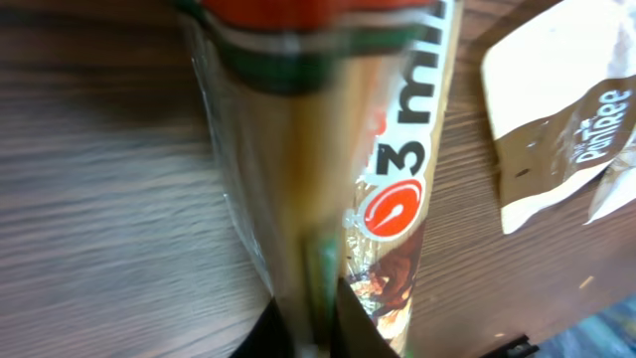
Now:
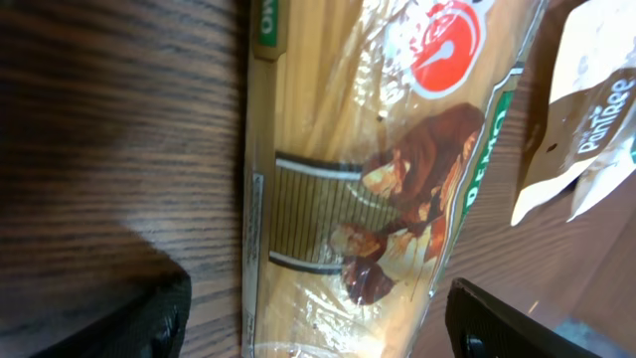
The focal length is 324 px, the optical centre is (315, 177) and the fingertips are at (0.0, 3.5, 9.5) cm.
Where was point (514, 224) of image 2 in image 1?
[509, 232]
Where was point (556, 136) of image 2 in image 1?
[522, 163]
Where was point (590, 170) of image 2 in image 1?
[613, 170]
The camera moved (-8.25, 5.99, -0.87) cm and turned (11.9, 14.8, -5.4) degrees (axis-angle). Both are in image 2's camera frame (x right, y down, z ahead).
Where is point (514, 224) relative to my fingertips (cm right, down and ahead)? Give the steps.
In image 1: (509, 232)
Lens distortion: small
Without the rotation = (509, 232) rotated by (-11.9, -14.8, 5.4) degrees = (408, 309)
Disparity in x = 408 - 514 = -106 px
Pixels from centre = 408 - 315 = 93 px
Depth = (focal length * move right - pixels from centre * move ahead) / disparity = (324 * (-8.25) - 93 * (-0.87)) / (-106) = (-2673 - (-80.91)) / (-106) = -2592.09 / (-106) = 24.5 cm
Right of the camera ~ 15.3 cm
Down from the camera ~ 3.6 cm
Offset = (right, down, depth) - fingertips = (15.3, 3.6, 24.5) - (0.0, 3.5, 9.5) = (15.3, 0.1, 15.0) cm
Between the fingers? no
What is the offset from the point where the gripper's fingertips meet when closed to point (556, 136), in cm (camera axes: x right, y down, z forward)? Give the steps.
In image 1: (522, 163)
Lens distortion: small
Without the rotation = (522, 163) rotated by (-11.9, -14.8, 5.4) degrees = (419, 243)
Disparity in x = 419 - 556 = -137 px
Pixels from centre = 419 - 315 = 104 px
Depth = (focal length * move right - pixels from centre * move ahead) / disparity = (324 * (-8.25) - 104 * (-0.87)) / (-137) = (-2673 - (-90.48)) / (-137) = -2582.52 / (-137) = 18.9 cm
Right of the camera ~ 14.3 cm
Down from the camera ~ -2.4 cm
Offset = (right, down, depth) - fingertips = (14.3, -2.4, 18.9) - (0.0, 3.5, 9.5) = (14.3, -5.9, 9.4) cm
Between the fingers? no
